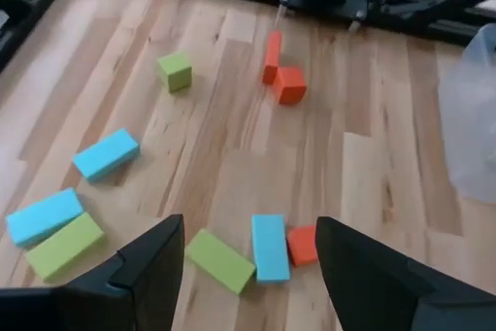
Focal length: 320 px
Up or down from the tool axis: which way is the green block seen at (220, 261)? down
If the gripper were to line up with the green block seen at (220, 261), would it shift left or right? left
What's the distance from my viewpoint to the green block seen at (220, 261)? around 279 mm
